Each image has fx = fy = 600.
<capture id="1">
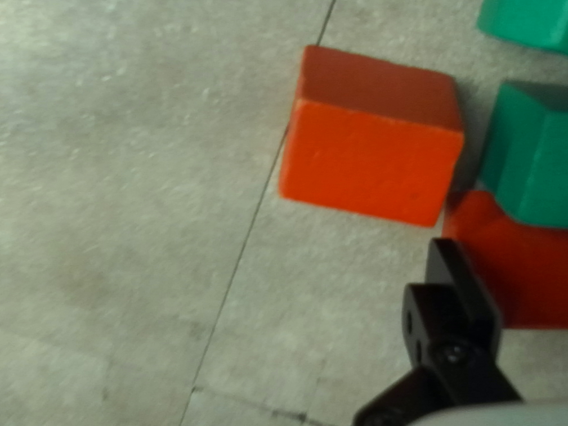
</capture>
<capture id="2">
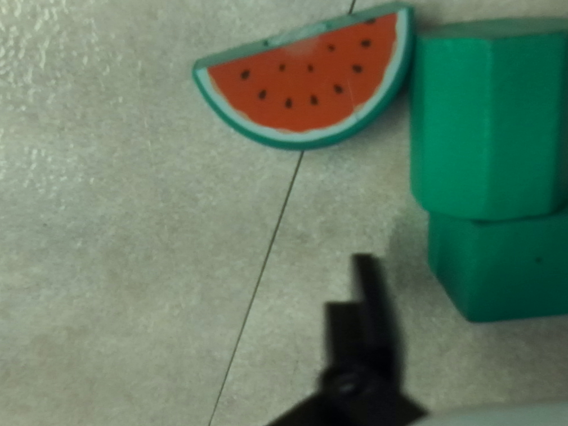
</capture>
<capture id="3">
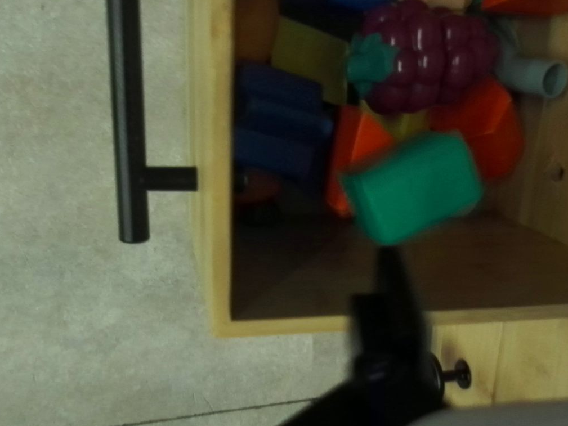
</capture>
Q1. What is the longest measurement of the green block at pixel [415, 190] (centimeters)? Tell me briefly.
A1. Around 5.5 cm, longest side.

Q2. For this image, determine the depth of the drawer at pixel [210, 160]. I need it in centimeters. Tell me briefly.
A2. Depth: 18.3 cm.

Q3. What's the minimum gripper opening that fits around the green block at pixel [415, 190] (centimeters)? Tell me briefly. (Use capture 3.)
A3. Around 3.6 cm, I'd say.

